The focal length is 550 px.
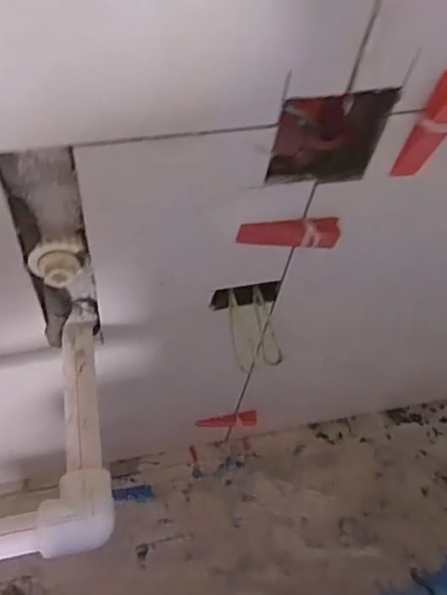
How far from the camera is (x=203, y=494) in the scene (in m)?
0.77

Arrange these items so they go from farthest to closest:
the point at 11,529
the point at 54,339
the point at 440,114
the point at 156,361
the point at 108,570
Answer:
the point at 156,361
the point at 108,570
the point at 54,339
the point at 11,529
the point at 440,114

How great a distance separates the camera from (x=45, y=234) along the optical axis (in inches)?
14.16

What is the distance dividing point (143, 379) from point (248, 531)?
0.812ft

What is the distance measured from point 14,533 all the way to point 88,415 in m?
0.09

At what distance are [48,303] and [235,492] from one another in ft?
1.52

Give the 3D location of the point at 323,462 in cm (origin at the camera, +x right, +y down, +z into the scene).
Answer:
(14.1, 23.9, 81.4)

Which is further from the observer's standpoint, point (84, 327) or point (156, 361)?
point (156, 361)

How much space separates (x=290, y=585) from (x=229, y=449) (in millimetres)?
185

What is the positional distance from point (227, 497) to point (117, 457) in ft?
0.53

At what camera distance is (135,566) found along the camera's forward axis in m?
0.70

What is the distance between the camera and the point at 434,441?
2.772 feet

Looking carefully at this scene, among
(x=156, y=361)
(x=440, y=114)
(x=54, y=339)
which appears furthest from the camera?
(x=156, y=361)

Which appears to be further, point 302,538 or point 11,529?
point 302,538

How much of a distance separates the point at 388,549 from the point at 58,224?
64.1 centimetres

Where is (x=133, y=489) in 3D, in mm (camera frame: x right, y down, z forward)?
(-124, 263, 755)

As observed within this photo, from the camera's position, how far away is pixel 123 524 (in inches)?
28.69

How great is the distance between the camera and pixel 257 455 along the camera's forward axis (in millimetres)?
803

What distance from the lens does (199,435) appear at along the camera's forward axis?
80.2cm

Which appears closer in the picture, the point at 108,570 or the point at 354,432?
the point at 108,570

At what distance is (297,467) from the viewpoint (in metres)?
0.81

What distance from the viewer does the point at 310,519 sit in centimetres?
76.7

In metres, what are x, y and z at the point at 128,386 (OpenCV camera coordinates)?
(-0.136, 0.127, 0.782)
